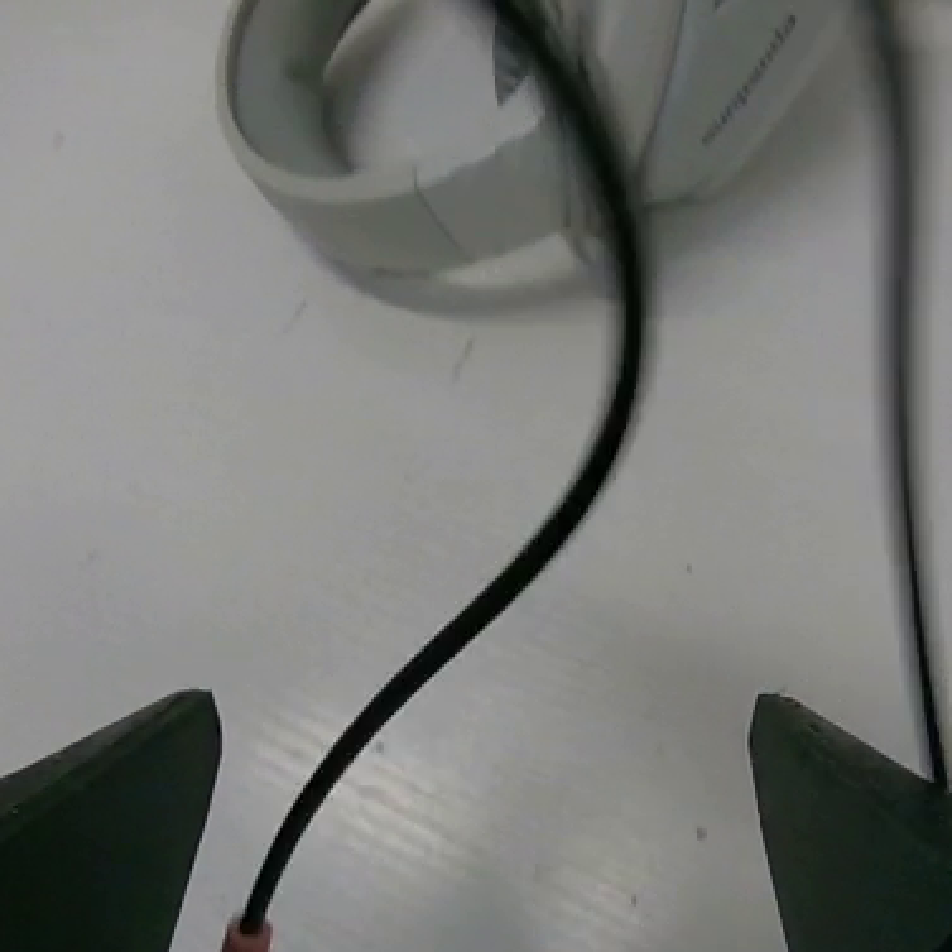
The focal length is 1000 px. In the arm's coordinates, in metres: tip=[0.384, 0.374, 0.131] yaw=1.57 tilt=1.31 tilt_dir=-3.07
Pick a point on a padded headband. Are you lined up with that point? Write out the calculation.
Padded headband: at (435, 215)
Where the gripper would land if lowered vertically: (601, 851)
Offset right in the picture ≈ -0.033 m
Offset up in the picture ≈ 0.165 m
Picture right, in the arm's axes = (cos(yaw), sin(yaw)) = (cos(1.57), sin(1.57)) = (0.001, 1.000)
Picture up, in the arm's axes = (-sin(yaw), cos(yaw)) = (-1.000, 0.001)
Move = offset right · picture right + offset up · picture up = -0.033 · (0.001, 1.000) + 0.165 · (-1.000, 0.001) = (-0.165, -0.033) m
Target = tip + move = (0.384, 0.374) + (-0.165, -0.033) = (0.219, 0.341) m
Length of the move = √((-0.165)² + (-0.033)²) = 0.168 m
Lined up (within 0.02 m)? 0.168 ≥ 0.02, so no
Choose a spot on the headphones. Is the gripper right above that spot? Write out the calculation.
Headphones: at (693, 77)
Where the gripper would land if lowered vertically: (601, 851)
Offset right in the picture ≈ 0.040 m
Offset up in the picture ≈ 0.186 m
Picture right, in the arm's axes = (cos(yaw), sin(yaw)) = (cos(1.57), sin(1.57)) = (0.001, 1.000)
Picture up, in the arm's axes = (-sin(yaw), cos(yaw)) = (-1.000, 0.001)
Move = offset right · picture right + offset up · picture up = 0.040 · (0.001, 1.000) + 0.186 · (-1.000, 0.001) = (-0.186, 0.040) m
Target = tip + move = (0.384, 0.374) + (-0.186, 0.040) = (0.198, 0.414) m
Length of the move = √((-0.186)² + 0.040²) = 0.190 m
Lined up (within 0.02 m)? 0.190 ≥ 0.02, so no
